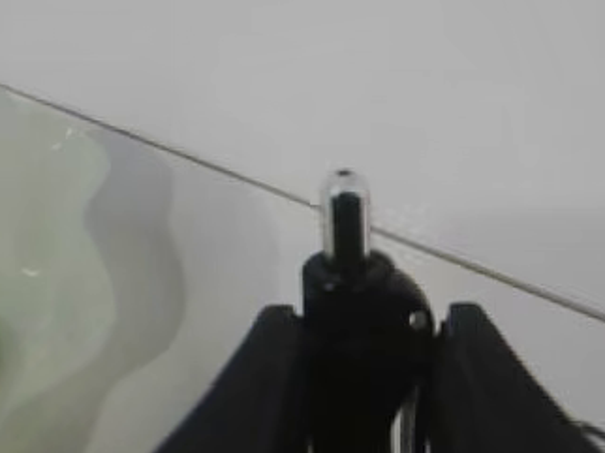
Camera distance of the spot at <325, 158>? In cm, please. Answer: Maybe 37.5 cm.
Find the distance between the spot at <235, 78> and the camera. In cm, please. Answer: Somewhere near 42.0 cm.
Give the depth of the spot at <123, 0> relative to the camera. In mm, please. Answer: 478 mm, roughly.
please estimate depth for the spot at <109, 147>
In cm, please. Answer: That's 41.2 cm.
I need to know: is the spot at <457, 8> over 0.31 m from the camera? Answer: yep
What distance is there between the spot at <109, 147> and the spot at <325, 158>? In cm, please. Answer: Roughly 10.1 cm in a straight line.
